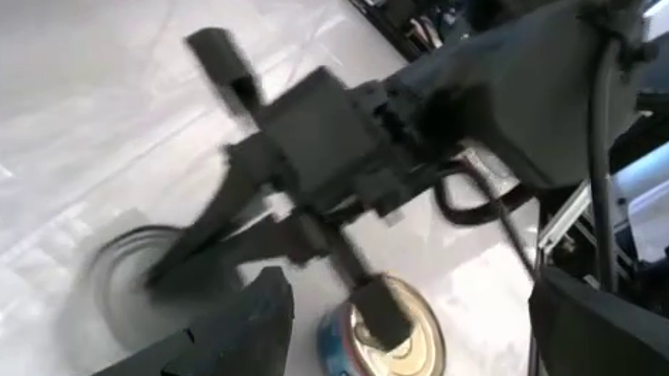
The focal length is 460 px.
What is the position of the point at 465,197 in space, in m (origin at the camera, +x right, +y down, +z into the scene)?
(0.165, 0.013, 0.565)

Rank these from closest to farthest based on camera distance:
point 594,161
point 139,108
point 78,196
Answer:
point 594,161 → point 78,196 → point 139,108

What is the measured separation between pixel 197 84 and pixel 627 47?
0.324m

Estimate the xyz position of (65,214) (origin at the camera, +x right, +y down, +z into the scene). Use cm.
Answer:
(-15.1, 1.6, 26.8)

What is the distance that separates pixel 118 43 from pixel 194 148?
3.95 inches

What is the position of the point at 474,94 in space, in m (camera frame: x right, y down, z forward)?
(0.051, -0.034, 0.166)

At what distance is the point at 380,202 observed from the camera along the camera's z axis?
18.0 centimetres

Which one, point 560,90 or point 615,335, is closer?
point 615,335

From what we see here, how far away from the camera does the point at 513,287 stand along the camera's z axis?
522mm

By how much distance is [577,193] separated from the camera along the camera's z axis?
2.119 feet

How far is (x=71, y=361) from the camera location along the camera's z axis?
230 millimetres

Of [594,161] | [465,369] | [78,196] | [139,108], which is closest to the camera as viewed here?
[594,161]

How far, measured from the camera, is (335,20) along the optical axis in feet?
2.001

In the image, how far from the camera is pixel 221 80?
236mm

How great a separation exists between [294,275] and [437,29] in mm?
520

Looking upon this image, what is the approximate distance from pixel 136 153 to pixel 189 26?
16.0cm

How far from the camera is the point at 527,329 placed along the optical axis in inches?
19.36

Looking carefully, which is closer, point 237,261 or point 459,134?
point 459,134

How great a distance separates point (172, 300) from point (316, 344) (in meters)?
0.102

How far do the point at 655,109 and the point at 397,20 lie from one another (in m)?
0.372

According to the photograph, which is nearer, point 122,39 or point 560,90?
point 560,90

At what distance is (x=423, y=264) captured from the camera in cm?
44.1

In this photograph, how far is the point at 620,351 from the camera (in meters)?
0.068
